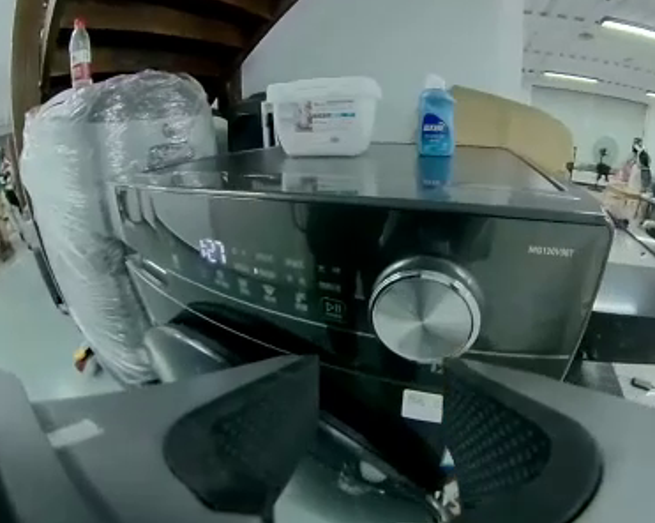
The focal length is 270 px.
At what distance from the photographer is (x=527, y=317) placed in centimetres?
12.6

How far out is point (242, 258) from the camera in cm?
20.8

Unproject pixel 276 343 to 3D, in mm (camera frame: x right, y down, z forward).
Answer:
(-45, 71, 232)

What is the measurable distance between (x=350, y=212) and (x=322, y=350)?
0.11 m

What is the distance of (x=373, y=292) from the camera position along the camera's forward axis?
14.8 centimetres

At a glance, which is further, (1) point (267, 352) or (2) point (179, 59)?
(2) point (179, 59)

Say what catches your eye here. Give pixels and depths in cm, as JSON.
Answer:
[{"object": "glossy dark grey washing machine", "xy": [560, 274], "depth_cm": 10.9}, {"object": "small blue bottle", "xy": [435, 117], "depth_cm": 30.6}, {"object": "white rectangular plastic tub", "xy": [323, 117], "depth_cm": 33.6}]

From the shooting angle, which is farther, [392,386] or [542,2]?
[542,2]

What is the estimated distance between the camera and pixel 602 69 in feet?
7.02

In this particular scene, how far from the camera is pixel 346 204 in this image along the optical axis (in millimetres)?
150

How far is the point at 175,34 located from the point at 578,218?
5.993ft

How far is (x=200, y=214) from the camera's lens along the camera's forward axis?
0.22 m

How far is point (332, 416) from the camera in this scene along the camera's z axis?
214 mm

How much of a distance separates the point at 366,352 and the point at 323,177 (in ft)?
0.46

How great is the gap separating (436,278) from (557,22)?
15.080 feet

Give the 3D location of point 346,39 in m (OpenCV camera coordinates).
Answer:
(0.059, -1.289, 1.257)

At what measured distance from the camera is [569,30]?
187.4 cm

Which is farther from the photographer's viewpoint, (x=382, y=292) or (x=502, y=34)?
(x=502, y=34)
